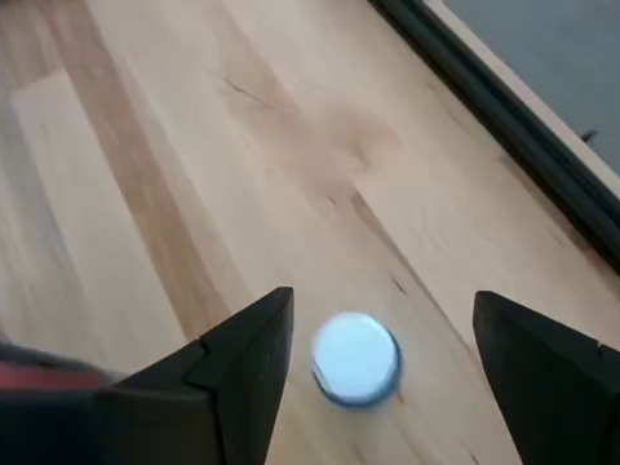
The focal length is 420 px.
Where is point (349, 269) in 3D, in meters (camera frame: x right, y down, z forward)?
(0.024, 0.022, 0.246)

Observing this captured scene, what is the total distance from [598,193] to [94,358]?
301 mm

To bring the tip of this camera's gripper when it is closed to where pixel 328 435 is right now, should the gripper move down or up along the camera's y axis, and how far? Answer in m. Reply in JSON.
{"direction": "down", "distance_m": 0.086}

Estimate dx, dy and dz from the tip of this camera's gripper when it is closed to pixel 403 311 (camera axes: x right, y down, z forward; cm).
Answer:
(3.3, 2.6, 12.4)

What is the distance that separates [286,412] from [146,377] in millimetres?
175

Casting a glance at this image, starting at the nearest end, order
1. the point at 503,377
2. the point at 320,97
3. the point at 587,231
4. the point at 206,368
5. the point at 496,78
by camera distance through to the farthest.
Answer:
the point at 206,368
the point at 503,377
the point at 587,231
the point at 496,78
the point at 320,97

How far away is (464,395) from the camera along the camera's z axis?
21.1 centimetres

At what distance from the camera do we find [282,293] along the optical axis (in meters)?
0.103

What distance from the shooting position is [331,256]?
0.822 feet

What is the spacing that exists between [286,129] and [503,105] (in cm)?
14.2

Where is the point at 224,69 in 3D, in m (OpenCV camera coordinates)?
(-0.062, -0.120, 0.316)

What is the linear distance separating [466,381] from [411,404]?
32 mm

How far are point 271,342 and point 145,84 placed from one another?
29.1 centimetres

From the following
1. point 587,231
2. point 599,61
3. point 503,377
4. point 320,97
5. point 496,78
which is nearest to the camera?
point 503,377

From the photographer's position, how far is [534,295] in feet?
0.736

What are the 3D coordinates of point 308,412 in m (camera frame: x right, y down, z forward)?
(-0.001, 0.095, 0.220)

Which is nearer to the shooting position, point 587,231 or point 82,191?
point 587,231

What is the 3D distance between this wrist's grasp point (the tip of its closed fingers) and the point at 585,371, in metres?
0.052

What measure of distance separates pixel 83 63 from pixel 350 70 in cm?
20.5

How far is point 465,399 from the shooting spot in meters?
0.211

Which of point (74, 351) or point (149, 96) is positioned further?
point (149, 96)

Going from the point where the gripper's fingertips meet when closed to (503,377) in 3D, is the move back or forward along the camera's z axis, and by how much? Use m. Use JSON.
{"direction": "back", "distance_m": 0.022}

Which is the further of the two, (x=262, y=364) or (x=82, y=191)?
(x=82, y=191)

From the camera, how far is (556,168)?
0.771 feet

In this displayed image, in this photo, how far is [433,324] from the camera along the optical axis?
0.227 m

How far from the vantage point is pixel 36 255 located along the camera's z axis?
0.910 ft

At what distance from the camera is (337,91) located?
0.295m
